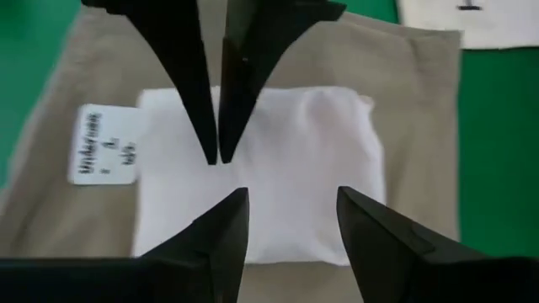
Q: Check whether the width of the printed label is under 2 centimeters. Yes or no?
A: No
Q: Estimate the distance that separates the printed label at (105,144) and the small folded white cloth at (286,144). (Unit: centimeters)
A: Around 10.8 centimeters.
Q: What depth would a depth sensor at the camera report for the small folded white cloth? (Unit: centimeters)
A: Its depth is about 15.7 centimeters.
